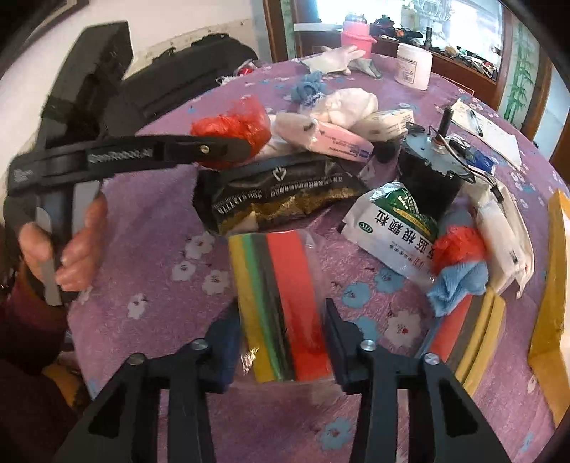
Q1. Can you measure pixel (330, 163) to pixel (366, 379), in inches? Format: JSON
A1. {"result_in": 5.3}

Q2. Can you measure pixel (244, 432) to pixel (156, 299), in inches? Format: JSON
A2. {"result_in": 4.3}

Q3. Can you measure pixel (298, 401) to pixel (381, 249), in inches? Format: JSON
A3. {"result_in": 4.1}

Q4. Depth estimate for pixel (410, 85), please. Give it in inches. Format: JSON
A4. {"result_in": 12.9}

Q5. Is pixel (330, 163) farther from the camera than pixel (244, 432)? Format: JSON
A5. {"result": true}

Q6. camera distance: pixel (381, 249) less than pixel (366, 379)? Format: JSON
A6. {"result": false}

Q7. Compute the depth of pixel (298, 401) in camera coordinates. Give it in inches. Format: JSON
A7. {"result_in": 3.8}

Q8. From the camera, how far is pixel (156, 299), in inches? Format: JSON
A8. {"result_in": 5.5}

